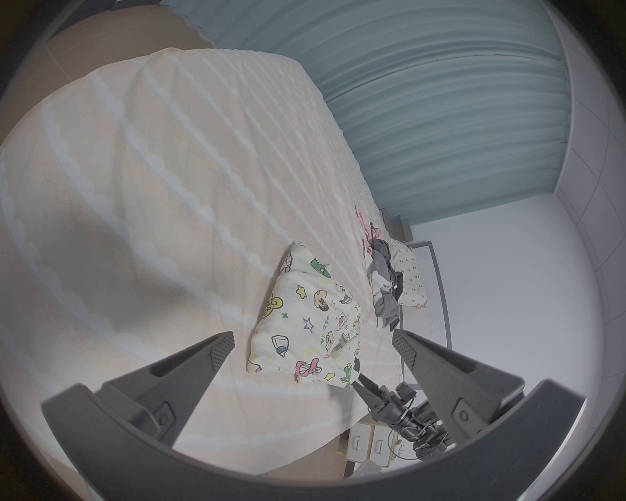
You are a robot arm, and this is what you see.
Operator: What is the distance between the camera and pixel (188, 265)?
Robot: About 14.9cm
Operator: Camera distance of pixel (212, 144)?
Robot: About 19.2cm
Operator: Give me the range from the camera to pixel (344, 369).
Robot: About 27.9cm
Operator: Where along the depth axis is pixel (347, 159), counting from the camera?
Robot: About 87.8cm
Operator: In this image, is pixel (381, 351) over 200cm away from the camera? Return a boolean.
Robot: False
